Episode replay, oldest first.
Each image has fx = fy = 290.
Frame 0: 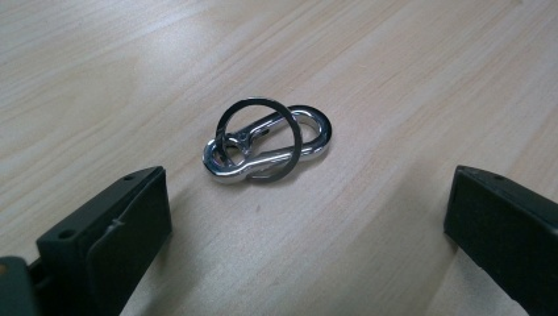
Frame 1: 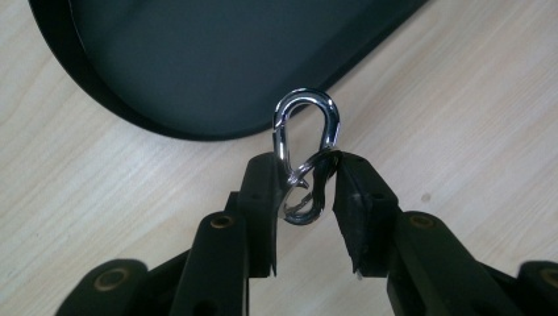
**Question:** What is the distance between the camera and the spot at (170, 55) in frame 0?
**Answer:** The camera is 0.132 metres from the spot at (170, 55) in frame 0.

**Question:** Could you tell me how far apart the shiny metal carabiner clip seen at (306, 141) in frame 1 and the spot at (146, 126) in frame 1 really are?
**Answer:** Just about 0.089 metres.

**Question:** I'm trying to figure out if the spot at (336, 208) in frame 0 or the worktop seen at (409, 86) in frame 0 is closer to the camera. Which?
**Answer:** The spot at (336, 208) in frame 0.

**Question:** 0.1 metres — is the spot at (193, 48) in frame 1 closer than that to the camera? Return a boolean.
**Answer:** false

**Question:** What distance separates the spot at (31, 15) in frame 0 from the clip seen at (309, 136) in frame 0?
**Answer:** It's about 0.154 metres.

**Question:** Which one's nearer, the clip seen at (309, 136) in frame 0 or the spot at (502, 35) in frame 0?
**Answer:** The clip seen at (309, 136) in frame 0 is in front.

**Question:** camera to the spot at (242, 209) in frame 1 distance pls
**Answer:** Roughly 0.075 metres.

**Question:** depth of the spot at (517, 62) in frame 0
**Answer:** Depth: 0.131 metres.

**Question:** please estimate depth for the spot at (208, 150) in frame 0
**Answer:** Looks like 0.103 metres.

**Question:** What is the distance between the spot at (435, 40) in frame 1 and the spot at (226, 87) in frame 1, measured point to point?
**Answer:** About 0.129 metres.

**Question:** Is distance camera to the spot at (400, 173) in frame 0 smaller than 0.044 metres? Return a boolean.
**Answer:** false

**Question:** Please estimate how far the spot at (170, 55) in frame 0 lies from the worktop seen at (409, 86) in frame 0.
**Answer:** That's roughly 0.109 metres.

